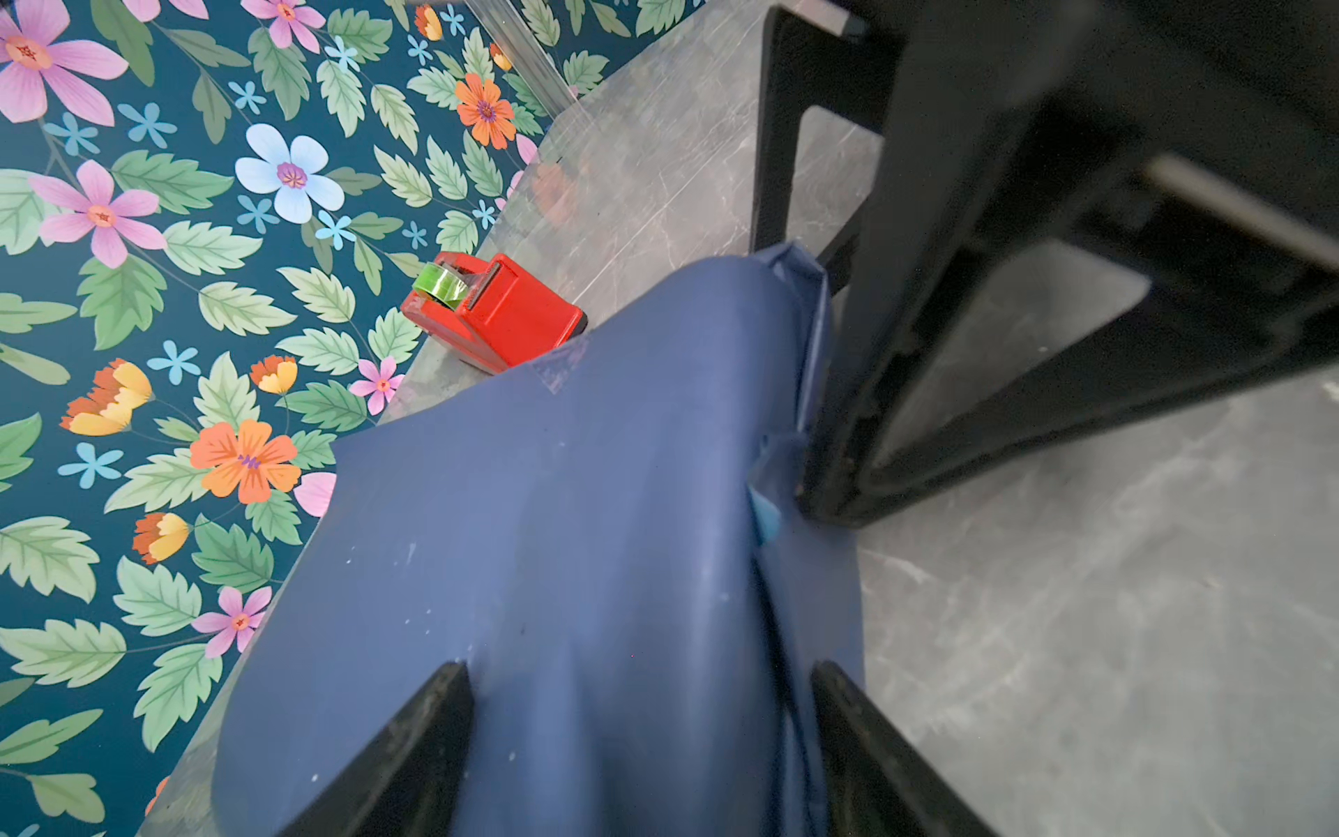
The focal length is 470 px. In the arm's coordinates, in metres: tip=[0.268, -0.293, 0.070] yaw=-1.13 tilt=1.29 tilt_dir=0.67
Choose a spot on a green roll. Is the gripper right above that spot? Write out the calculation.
Green roll: at (441, 284)
Spot straight below the gripper: (638, 694)
Error right in the image ≈ -0.154 m
Error up in the image ≈ 0.258 m
Image right, in the arm's axes = (cos(yaw), sin(yaw)) = (cos(-1.13), sin(-1.13)) = (0.427, -0.904)
Image up, in the arm's axes = (-sin(yaw), cos(yaw)) = (0.904, 0.427)
Move = error right * image right + error up * image up = -0.154 * (0.427, -0.904) + 0.258 * (0.904, 0.427) = (0.167, 0.249) m
Target = tip + move = (0.268, -0.293) + (0.167, 0.249) = (0.435, -0.044) m
Length of the move = sqrt(0.167^2 + 0.249^2) = 0.300 m
Lined up (within 0.02 m)? 0.300 >= 0.02, so no
